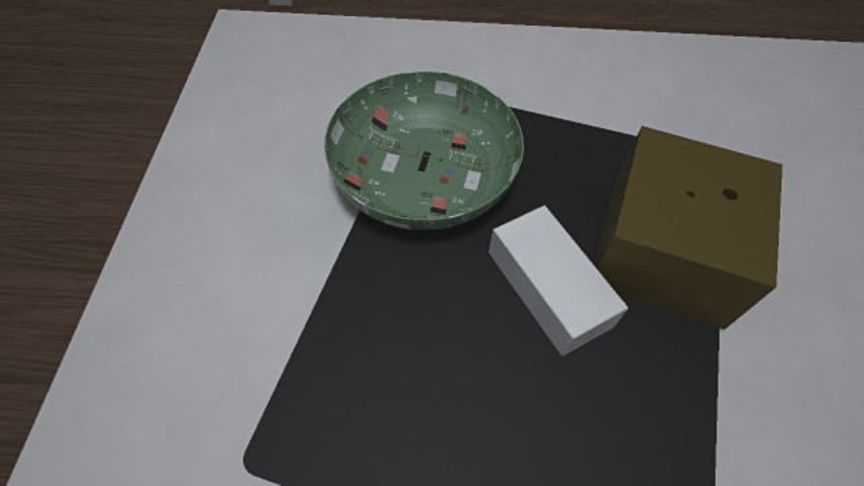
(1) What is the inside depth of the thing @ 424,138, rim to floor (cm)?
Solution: 3.7
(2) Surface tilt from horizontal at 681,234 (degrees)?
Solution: 0
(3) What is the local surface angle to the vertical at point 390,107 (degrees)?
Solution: 45
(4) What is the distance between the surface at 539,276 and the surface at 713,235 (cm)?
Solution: 11.1
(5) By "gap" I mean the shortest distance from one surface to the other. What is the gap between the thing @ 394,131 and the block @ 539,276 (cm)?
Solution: 1.6
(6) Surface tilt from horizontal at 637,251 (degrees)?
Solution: 89
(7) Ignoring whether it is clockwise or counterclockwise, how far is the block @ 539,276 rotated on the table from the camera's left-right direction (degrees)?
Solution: 61
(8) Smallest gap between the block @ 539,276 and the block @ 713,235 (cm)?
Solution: 0.5
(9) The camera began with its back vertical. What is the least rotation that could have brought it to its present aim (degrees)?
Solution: 58
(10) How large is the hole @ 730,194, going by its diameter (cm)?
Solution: 1.0
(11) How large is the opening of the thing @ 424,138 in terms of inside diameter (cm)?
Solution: 15.0
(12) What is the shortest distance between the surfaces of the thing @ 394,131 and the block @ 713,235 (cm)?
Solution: 7.4
